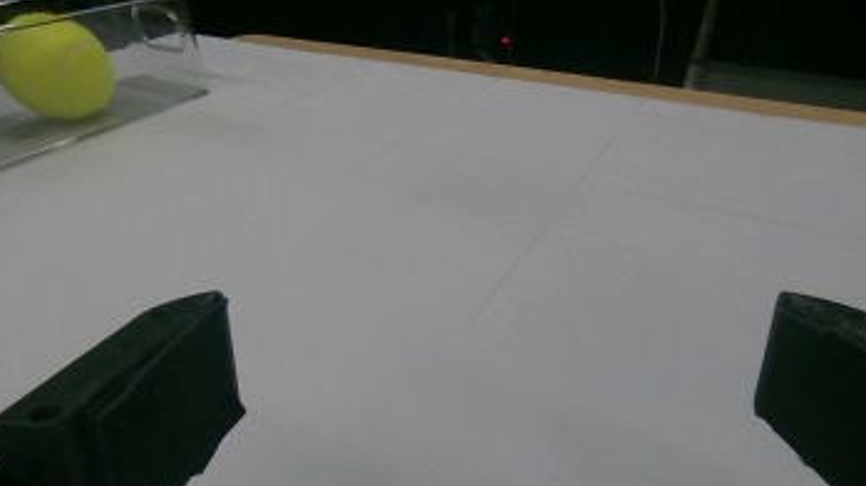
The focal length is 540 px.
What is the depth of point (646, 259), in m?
0.234
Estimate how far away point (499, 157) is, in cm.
31.9
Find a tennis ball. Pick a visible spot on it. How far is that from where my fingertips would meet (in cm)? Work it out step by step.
Where the fingertips would meet: pixel (492, 336), depth ≈ 11.2 cm
Tennis ball: pixel (55, 70), depth ≈ 33.0 cm
Forward = object depth - fingertip depth = 33.0 - 11.2 = 21.8 cm
Right of the fingertips ≈ -25.2 cm
Down from the fingertips ≈ -14.8 cm
Straight-line distance = √(forward² + right² + down²) = √(21.8² + (-25.2)² + (-14.8)²) = 36.5 cm
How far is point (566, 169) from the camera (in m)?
0.305
